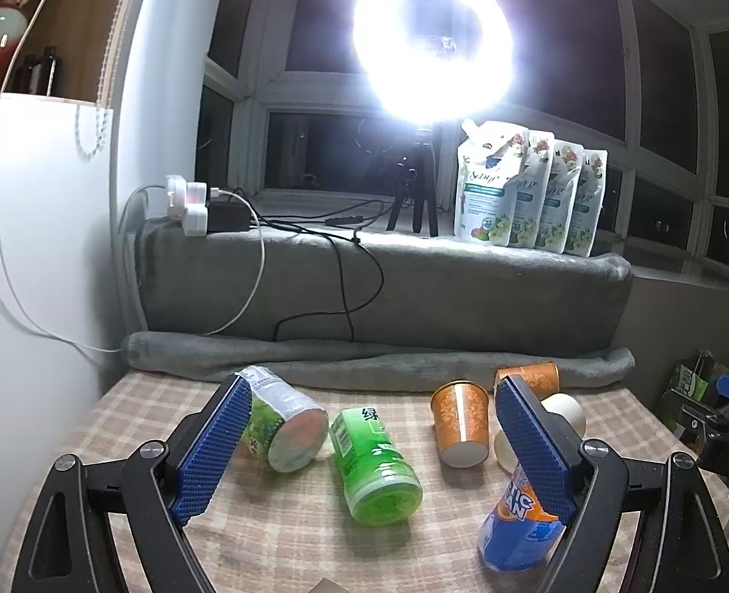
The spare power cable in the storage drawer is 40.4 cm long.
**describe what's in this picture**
Two gripper arms with blue pads reach over a checked cloth holding a green bottle, a clear container, paper cups and a blue-and-orange can, with a bright ring light and a row of pouches by the window behind.

**Find which of the green label at column 280, row 429 and the point at column 572, row 339 lies farther from the camera.**
the point at column 572, row 339

**Camera distance of the point at column 518, row 113?**
~42.2 in

**Say how much deeper the point at column 130, row 345 sits than the point at column 571, row 480.**
~13.9 in

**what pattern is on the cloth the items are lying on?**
beige and white check

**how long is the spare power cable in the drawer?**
40.4 cm

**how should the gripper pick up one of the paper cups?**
Close on it gently, since paper walls crush easily.

**Ranking the green bottle at column 375, row 471 and the point at column 444, row 165 by distance from the camera, which comes out farther?**
the point at column 444, row 165

